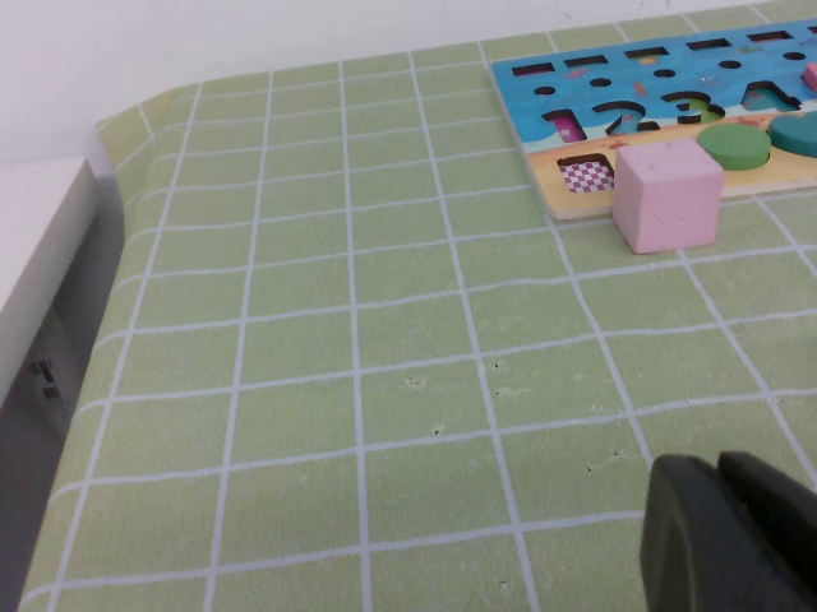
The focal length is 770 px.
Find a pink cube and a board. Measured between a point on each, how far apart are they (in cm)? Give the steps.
Pink cube: at (668, 190), depth: about 32.8 cm
Board: at (577, 105), depth: about 45.8 cm
Offset across the image: about 7.2 cm
Depth offset = 45.8 - 32.8 = 13.0 cm
Total distance = sqrt(offset across the image^2 + depth offset^2) = sqrt(7.2^2 + 13.0^2) = 14.9 cm
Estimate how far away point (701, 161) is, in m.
0.336
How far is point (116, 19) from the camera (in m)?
0.558
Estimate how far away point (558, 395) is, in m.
0.289
